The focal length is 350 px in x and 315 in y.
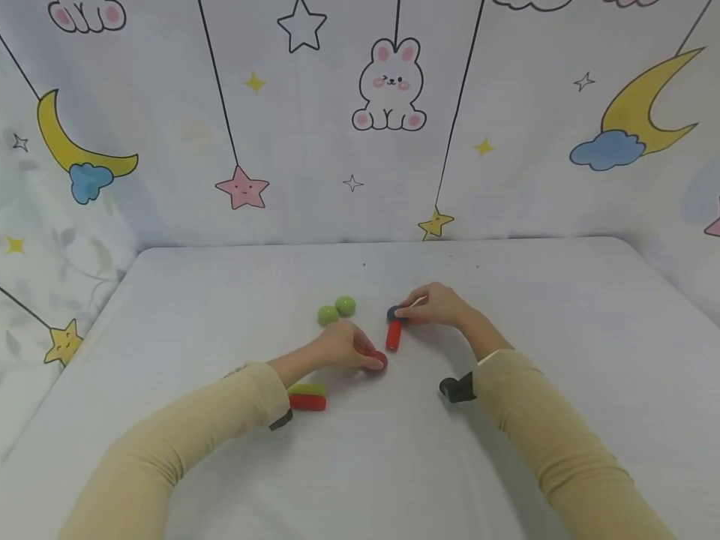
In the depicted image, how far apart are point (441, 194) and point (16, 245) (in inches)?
26.94

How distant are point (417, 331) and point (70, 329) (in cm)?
55.5

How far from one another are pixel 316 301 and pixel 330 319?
0.063 metres

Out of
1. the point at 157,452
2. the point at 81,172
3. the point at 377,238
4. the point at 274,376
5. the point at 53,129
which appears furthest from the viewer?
the point at 377,238

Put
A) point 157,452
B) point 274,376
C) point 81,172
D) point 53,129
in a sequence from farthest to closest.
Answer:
1. point 81,172
2. point 53,129
3. point 274,376
4. point 157,452

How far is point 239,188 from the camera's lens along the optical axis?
64.8cm

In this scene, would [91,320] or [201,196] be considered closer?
[91,320]

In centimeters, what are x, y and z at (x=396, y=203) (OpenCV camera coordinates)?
(7.0, -14.3, 70.3)

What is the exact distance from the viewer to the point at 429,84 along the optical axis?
0.543 metres

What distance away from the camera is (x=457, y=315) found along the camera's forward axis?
19.05 inches

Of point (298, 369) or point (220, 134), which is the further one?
point (220, 134)

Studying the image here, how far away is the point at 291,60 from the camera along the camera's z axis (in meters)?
0.498

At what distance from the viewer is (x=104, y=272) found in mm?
608

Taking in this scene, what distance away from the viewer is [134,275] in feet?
2.169

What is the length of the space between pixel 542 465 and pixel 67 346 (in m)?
0.644

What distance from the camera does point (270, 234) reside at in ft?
2.407

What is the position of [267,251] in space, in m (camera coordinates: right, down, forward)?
(-0.200, -0.045, 0.740)

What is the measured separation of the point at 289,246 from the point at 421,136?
353 millimetres

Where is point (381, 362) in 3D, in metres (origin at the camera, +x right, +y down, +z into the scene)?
(0.028, 0.140, 0.490)

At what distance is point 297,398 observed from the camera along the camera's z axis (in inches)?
18.67

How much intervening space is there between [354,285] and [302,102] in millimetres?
355

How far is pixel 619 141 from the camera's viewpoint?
64.0 centimetres

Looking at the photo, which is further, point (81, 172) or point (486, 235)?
point (486, 235)
